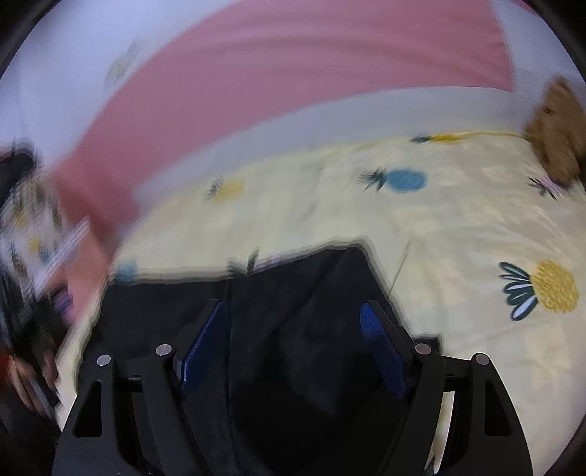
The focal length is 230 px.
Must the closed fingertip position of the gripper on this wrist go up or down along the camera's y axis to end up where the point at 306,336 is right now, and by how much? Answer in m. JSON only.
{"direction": "down", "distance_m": 0.077}

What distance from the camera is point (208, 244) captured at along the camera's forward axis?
517 mm

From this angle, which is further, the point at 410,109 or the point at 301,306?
the point at 410,109

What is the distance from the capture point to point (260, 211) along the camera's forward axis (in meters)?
0.55

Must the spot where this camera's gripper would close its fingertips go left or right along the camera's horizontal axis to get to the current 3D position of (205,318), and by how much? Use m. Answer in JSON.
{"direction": "left", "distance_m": 0.040}

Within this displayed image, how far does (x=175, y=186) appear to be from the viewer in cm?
83.7

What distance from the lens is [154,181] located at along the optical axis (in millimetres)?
831

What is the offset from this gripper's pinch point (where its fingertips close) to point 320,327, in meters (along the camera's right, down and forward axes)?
(0.037, 0.066, 0.144)

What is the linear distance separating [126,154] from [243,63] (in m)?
0.65

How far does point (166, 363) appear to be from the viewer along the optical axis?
0.211ft

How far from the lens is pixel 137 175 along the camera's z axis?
2.683ft

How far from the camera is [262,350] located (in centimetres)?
27.1

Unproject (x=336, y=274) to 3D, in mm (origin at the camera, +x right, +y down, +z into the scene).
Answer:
(67, 42, 328)

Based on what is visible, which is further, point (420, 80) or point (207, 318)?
point (420, 80)

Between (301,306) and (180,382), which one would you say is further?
(301,306)

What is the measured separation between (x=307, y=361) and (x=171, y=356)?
0.685 ft

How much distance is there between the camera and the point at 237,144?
699 millimetres

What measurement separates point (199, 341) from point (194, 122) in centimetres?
80.1

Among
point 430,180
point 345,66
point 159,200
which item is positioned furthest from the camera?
point 159,200

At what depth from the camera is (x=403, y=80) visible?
18.61 inches

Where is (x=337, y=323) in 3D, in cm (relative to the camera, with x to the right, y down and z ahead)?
(5.9, 9.8, 27.0)

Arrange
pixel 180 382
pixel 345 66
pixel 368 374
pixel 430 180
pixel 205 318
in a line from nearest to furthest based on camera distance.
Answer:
1. pixel 180 382
2. pixel 205 318
3. pixel 368 374
4. pixel 430 180
5. pixel 345 66

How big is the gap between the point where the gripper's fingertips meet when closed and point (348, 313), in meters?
0.17

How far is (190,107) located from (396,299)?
0.81 m

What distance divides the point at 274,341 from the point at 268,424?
0.11 m

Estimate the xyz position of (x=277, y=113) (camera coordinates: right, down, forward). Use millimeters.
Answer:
(-42, -414, 616)

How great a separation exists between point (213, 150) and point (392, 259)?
0.69 m
